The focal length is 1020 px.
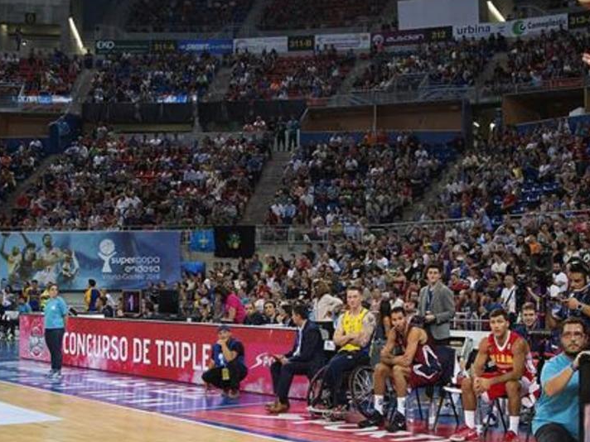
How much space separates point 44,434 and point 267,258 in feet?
52.2

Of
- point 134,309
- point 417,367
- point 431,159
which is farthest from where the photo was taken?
point 431,159

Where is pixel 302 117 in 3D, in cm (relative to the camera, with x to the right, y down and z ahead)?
(26, -372, 3672)

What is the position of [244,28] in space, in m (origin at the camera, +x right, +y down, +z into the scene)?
(-2.25, -8.52, 45.10)

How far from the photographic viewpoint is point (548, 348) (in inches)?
454

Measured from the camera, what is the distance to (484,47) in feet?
121

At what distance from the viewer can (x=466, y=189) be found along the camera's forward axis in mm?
27594

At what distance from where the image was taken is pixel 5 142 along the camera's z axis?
124 ft

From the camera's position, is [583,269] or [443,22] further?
[443,22]

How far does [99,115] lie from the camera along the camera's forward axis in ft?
128

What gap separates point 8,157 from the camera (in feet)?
120

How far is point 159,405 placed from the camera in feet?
45.9

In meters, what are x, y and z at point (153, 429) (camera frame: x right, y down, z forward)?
(-1.61, 2.39, 11.73)

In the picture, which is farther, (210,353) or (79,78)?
(79,78)

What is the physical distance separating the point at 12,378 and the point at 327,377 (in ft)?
24.3

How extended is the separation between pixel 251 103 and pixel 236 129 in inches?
44.7

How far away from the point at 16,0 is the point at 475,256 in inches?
1197

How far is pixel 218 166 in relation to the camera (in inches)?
1349

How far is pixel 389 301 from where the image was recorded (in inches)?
537

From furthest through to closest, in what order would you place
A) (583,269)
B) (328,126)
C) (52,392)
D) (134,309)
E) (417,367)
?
(328,126) > (134,309) > (52,392) > (417,367) > (583,269)

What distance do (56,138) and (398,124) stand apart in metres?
12.5

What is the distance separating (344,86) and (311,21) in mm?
7113

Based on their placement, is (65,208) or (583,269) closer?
(583,269)
